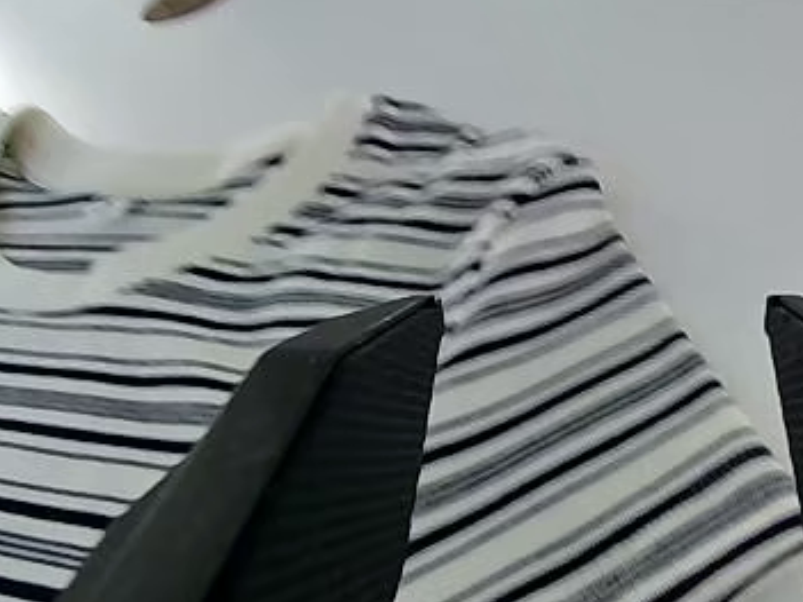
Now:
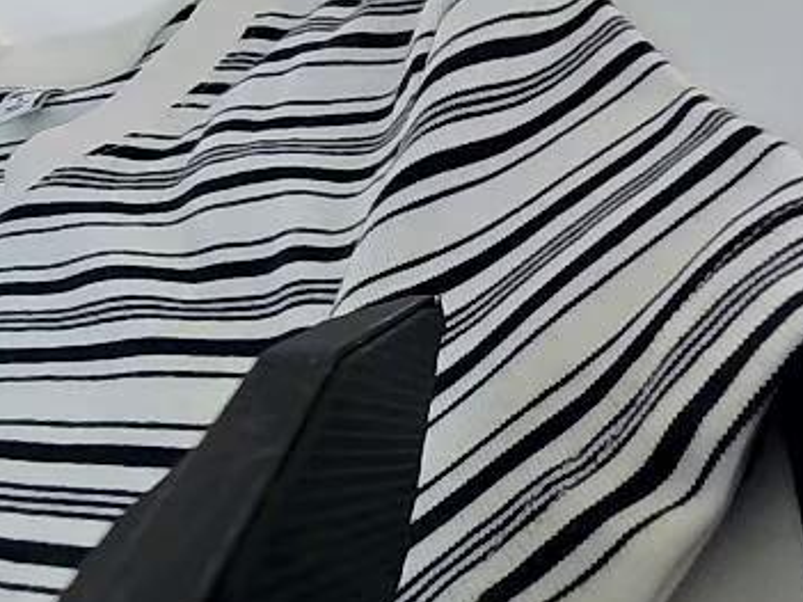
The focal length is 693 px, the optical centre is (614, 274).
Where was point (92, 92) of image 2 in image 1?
[177, 209]
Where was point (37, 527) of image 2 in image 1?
hidden
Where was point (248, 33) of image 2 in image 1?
[322, 188]
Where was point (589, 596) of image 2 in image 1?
out of view
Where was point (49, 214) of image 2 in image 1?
[133, 315]
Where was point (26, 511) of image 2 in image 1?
hidden
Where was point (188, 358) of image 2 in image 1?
hidden
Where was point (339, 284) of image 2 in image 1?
hidden
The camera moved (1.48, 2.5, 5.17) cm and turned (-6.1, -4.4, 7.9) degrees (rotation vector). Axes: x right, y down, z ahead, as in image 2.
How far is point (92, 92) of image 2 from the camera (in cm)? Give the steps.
Match in image 1: (177, 209)
Lens distortion: small
Without the rotation = (177, 209) rotated by (6.1, 4.4, -7.9) degrees = (234, 194)
Shift in x = 234 − 92 = 142 px
Pixels from centre = 234 − 614 = -380 px
Depth = (focal length × move right − pixels from centre × move ahead) ÷ shift = (693 × 1.48 − (-380) × 5.17) ÷ 142 = (1025.64 − (-1964.6)) ÷ 142 = 2990.24 ÷ 142 = 21.1 cm
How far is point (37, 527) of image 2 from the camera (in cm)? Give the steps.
Match in image 1: hidden, so can't triangulate
Depth by eye ≈ 12.5 cm
